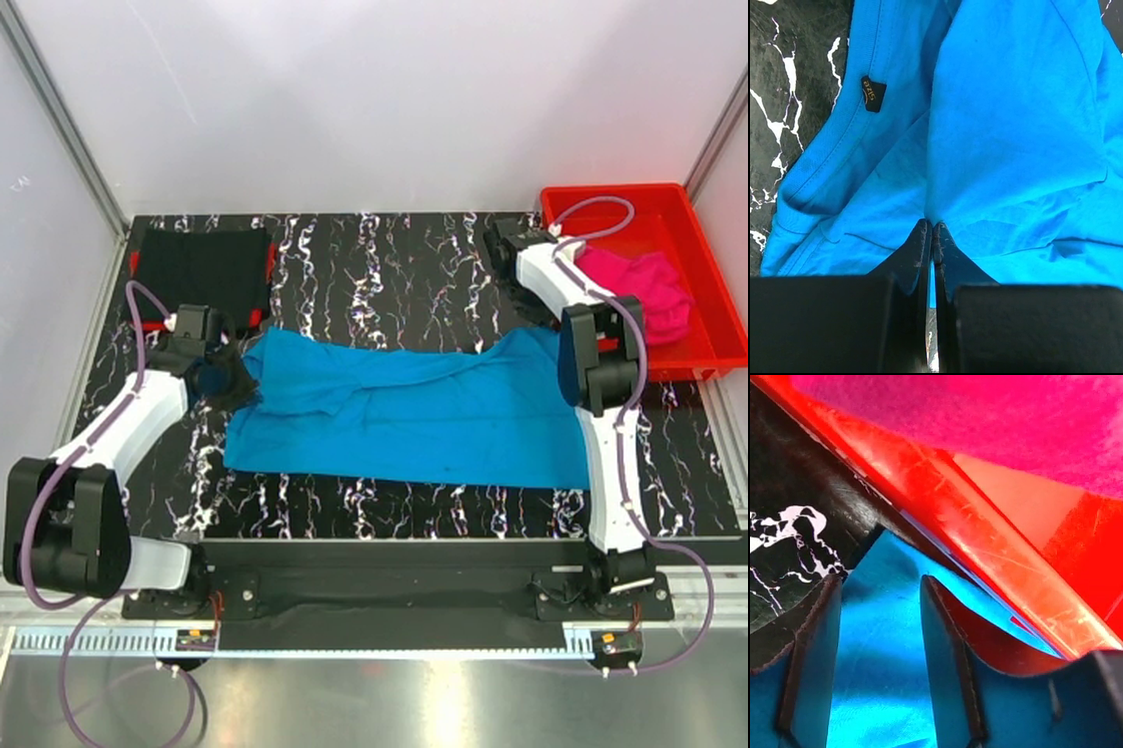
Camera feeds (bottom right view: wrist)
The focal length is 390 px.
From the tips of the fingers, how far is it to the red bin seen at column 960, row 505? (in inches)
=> 3.0 inches
